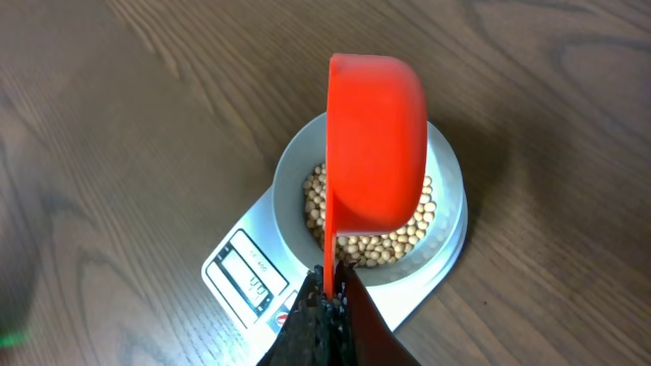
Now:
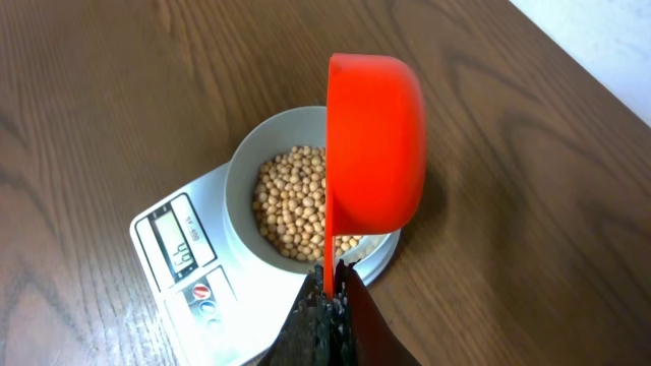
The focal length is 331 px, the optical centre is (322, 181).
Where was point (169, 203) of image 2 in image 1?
[229, 243]
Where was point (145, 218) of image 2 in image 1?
[213, 262]
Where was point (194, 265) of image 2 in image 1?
[270, 296]
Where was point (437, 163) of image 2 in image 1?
[486, 119]
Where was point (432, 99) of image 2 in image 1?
[459, 52]
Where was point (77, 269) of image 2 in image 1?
[170, 325]
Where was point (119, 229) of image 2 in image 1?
[193, 278]
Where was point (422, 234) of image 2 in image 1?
[492, 200]
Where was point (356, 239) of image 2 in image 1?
[422, 229]
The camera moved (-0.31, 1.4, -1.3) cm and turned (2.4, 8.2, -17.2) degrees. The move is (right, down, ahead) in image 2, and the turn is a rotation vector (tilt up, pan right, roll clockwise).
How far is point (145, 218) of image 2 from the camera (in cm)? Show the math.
In image 1: (213, 262)
Lens distortion: small
Without the rotation = (213, 262) rotated by (-2.4, -8.2, 17.2) degrees = (134, 236)
Shift in y = 236 - 218 = 18 px
Pixels from centre = 236 - 181 = 55 px
Depth = (focal length * move down - pixels from centre * move ahead) / shift = (331 * 1.4 - 55 * (-1.3)) / 18 = (463.4 - (-71.5)) / 18 = 534.9 / 18 = 29.7 cm
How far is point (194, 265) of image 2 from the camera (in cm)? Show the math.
In image 1: (270, 296)
Lens distortion: small
Without the rotation = (270, 296) rotated by (-2.4, -8.2, 17.2) degrees = (183, 288)
Shift in y = 288 - 265 = 23 px
Pixels from centre = 288 - 181 = 107 px
Depth = (focal length * move down - pixels from centre * move ahead) / shift = (331 * 1.4 - 107 * (-1.3)) / 23 = (463.4 - (-139.1)) / 23 = 602.5 / 23 = 26.2 cm
